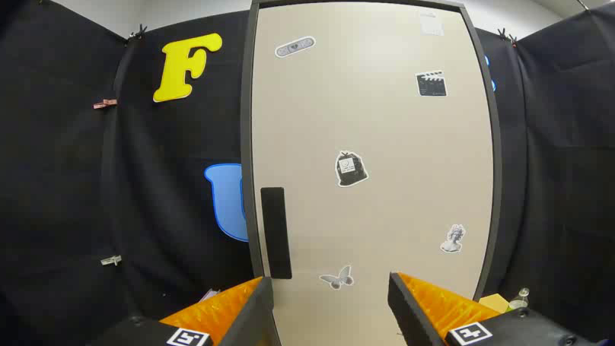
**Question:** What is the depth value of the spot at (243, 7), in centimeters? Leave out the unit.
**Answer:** 76.6

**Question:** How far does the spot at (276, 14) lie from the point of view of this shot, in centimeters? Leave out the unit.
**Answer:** 34.8

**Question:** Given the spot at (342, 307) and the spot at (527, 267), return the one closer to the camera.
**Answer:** spot at (342, 307)

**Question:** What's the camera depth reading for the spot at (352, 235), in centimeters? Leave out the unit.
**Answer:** 34.9

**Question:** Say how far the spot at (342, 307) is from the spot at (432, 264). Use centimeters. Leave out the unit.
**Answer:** 17.2

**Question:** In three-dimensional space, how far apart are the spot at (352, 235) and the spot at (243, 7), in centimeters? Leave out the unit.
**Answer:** 102.0

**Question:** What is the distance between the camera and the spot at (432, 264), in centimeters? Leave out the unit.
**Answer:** 33.1

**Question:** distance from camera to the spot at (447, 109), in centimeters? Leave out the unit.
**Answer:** 31.0

